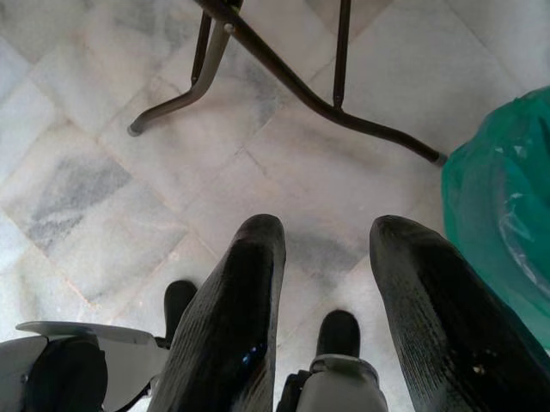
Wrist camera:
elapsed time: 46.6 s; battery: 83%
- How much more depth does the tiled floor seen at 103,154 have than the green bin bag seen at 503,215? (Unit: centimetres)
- 40.6 centimetres behind.
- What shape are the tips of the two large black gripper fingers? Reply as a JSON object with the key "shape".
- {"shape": "rounded"}
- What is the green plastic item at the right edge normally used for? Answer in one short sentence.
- It is normally used for holding rubbish.
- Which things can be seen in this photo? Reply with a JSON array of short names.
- ["tiled floor", "folding metal legs", "green plastic bag", "black gripper fingers"]
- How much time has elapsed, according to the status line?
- The elapsed time is 46.6 s.
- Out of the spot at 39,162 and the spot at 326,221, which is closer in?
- the spot at 326,221
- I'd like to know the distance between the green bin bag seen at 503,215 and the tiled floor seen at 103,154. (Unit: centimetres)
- Approximately 74.9 centimetres.
